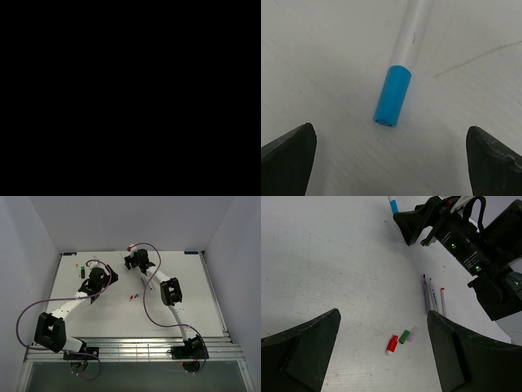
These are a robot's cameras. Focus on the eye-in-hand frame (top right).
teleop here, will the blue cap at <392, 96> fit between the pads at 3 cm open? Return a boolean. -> true
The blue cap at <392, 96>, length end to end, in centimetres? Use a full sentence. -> The object referred to as the blue cap at <392, 96> is roughly 3.2 cm long.
